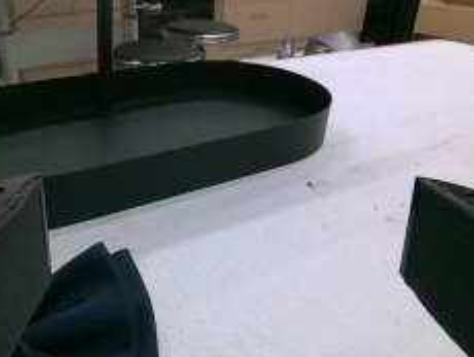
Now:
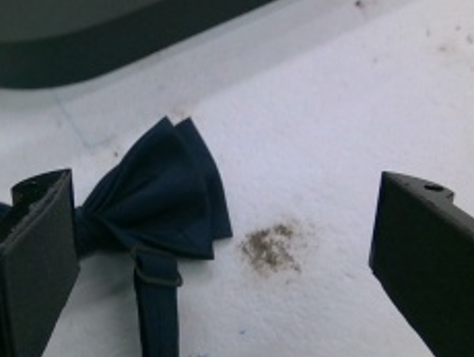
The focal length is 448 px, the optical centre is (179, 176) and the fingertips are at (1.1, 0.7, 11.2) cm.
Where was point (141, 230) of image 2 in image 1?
[57, 356]
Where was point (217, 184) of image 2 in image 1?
[148, 319]
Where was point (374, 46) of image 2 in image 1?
[324, 215]
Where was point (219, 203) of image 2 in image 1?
[148, 339]
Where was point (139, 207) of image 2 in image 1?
[58, 328]
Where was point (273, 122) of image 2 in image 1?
[219, 272]
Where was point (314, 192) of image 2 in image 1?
[257, 339]
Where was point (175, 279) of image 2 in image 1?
out of view
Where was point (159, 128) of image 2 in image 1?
[93, 252]
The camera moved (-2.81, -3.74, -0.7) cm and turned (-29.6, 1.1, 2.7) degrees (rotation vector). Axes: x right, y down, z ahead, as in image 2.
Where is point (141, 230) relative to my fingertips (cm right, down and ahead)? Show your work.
Match in image 1: (57, 356)
Lens distortion: small
Without the rotation = (57, 356) rotated by (29.6, -1.1, -2.7) degrees = (59, 121)
Parallax in y = 121 - 230 = -109 px
Pixels from centre = 121 - 176 = -55 px
Depth = (focal length × move down - pixels from centre × move ahead) / parallax = (448 × (-3.74) - (-55) × (-0.7)) / (-109) = (-1675.52 - 38.5) / (-109) = -1714.02 / (-109) = 15.7 cm
Right of the camera = (x - centre x) × depth / focal length = (141 - 179) × 15.7 / 448 = -1.3 cm
Down from the camera = (y - centre y) × depth / focal length = (230 - 176) × 15.7 / 448 = 1.9 cm
Offset = (right, down, depth) - fingertips = (-1.3, 1.9, 15.7) - (1.1, 0.7, 11.2) = (-2.4, 1.2, 4.5) cm
Between the fingers? no
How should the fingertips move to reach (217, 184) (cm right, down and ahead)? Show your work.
Match in image 1: (148, 319)
Lens distortion: small
Without the rotation = (148, 319) rotated by (29.6, -1.1, -2.7) degrees = (141, 83)
Parallax in y = 83 - 184 = -101 px
Pixels from centre = 83 - 176 = -93 px
Depth = (focal length × move down - pixels from centre × move ahead) / parallax = (448 × (-3.74) - (-93) × (-0.7)) / (-101) = (-1675.52 - 65.1) / (-101) = -1740.62 / (-101) = 17.2 cm
Right of the camera = (x - centre x) × depth / focal length = (217 - 179) × 17.2 / 448 = 1.5 cm
Down from the camera = (y - centre y) × depth / focal length = (184 - 176) × 17.2 / 448 = 0.3 cm
Offset = (right, down, depth) - fingertips = (1.5, 0.3, 17.2) - (1.1, 0.7, 11.2) = (0.4, -0.4, 6.0) cm
Between the fingers? no
